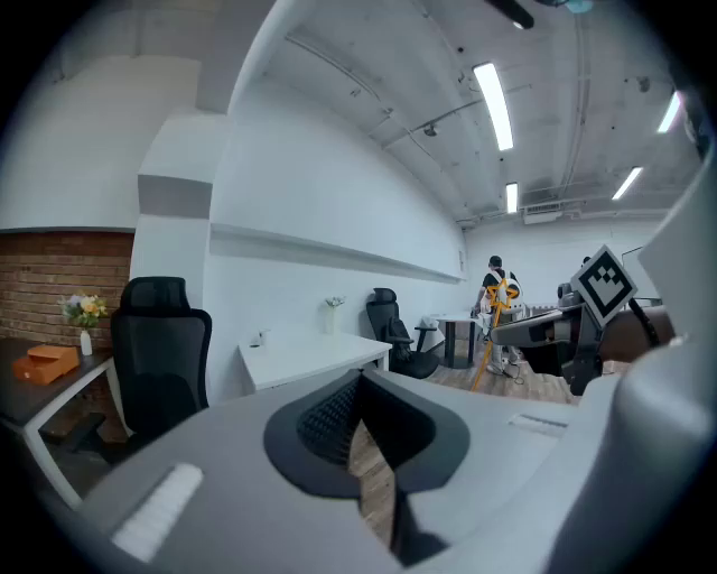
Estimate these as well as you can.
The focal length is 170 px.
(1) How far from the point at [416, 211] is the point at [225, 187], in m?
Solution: 2.45
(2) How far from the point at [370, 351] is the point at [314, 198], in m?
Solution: 1.16
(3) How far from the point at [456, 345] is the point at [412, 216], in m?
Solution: 2.58
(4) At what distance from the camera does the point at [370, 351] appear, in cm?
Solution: 93
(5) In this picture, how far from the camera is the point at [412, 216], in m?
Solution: 2.33
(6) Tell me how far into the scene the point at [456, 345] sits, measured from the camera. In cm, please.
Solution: 299
